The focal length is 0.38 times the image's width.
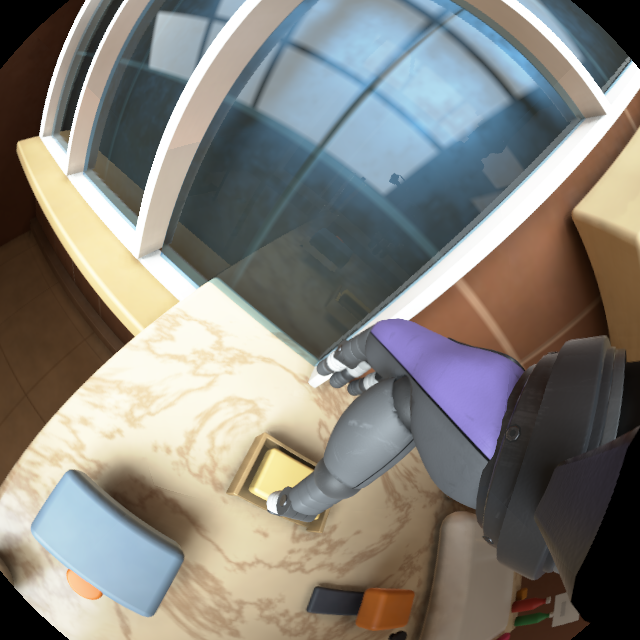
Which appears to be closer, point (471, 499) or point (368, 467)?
point (471, 499)

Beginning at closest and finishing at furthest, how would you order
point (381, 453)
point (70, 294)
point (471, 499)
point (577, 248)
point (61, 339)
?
point (471, 499) → point (381, 453) → point (577, 248) → point (61, 339) → point (70, 294)

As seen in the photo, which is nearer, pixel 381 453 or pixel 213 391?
pixel 381 453

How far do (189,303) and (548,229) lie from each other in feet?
2.148

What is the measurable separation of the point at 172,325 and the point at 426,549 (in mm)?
683

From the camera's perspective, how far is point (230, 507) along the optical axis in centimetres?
23.7

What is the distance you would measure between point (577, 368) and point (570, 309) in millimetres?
559

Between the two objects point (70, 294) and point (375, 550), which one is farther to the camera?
point (70, 294)

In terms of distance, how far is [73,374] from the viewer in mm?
714

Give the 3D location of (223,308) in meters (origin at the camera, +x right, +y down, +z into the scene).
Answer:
(-0.180, -0.021, 0.433)

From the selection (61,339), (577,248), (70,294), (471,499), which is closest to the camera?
(471,499)

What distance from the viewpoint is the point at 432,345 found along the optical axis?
0.080 meters

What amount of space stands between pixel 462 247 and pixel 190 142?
458 mm

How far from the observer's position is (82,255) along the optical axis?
1.064ft

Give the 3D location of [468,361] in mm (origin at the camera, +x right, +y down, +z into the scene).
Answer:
(42, 12, 60)

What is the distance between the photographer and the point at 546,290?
12.92 inches

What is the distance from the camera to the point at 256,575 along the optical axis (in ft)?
0.603

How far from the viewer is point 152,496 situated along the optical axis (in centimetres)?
18.7

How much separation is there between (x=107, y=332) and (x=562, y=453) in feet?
4.522

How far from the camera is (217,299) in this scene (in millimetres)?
436

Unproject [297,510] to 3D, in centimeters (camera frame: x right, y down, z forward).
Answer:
(-1.1, 8.9, 9.0)

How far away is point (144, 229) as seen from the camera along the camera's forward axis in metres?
0.365

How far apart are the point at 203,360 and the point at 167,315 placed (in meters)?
0.099
